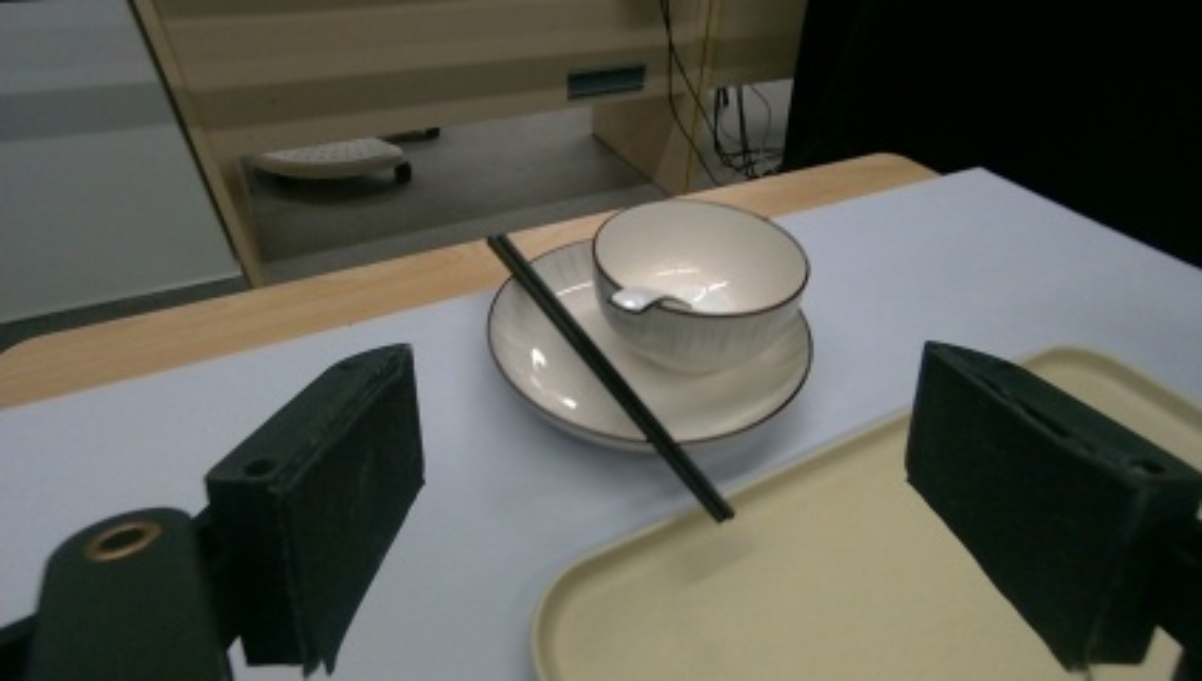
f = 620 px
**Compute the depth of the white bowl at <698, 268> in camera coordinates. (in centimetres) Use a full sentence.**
The distance from the camera to the white bowl at <698, 268> comes out to 37.1 cm.

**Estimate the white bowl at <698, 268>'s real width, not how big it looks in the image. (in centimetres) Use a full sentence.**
Width-wise, the white bowl at <698, 268> comes in at 10.7 cm.

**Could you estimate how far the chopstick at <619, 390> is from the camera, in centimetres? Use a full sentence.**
The image puts the chopstick at <619, 390> at a depth of 28.7 cm.

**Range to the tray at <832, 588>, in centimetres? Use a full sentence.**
Along the camera's viewing axis, the tray at <832, 588> is 25.9 cm out.

